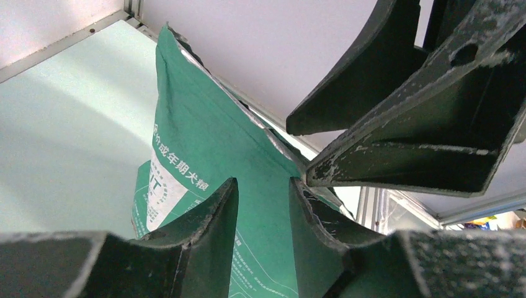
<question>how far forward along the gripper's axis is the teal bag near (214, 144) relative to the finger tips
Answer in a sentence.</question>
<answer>Projected onto the approach axis, the distance from the fingertips to the teal bag near (214, 144) comes to 26 mm.</answer>
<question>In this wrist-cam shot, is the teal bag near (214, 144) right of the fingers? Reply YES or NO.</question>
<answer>NO.</answer>
